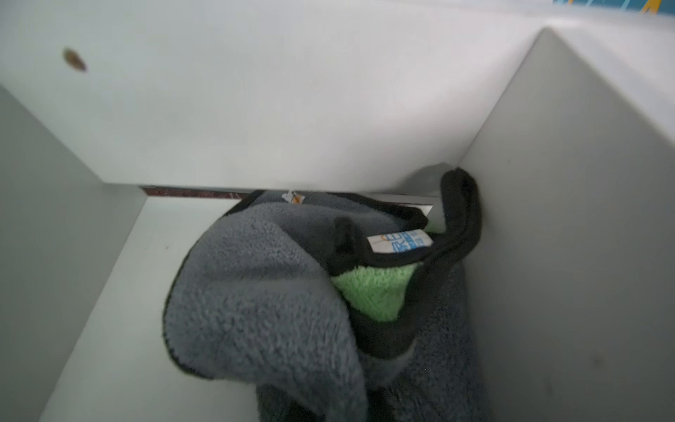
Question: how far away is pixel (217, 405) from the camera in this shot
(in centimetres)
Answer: 10.3 cm

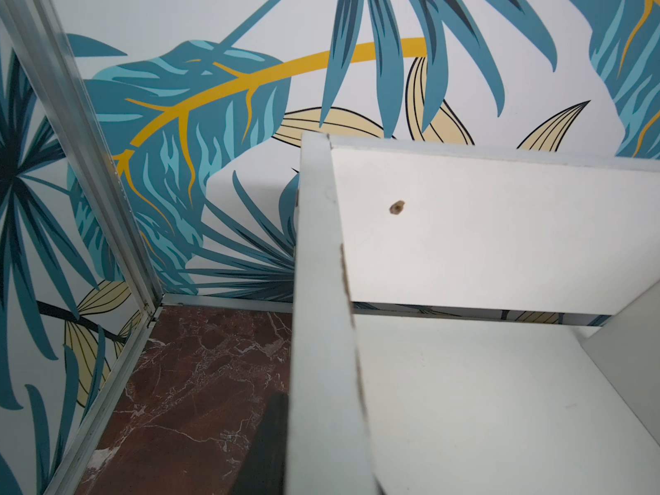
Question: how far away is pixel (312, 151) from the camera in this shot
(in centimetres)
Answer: 9.8 cm

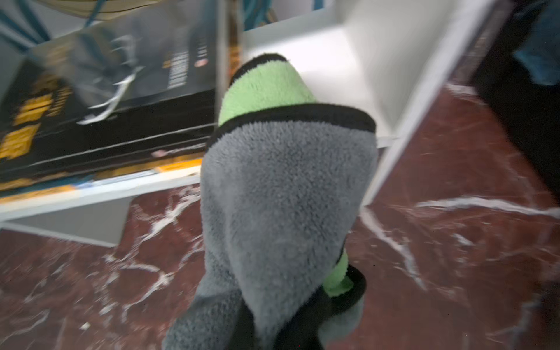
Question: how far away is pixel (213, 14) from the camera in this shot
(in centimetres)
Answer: 16.3 cm

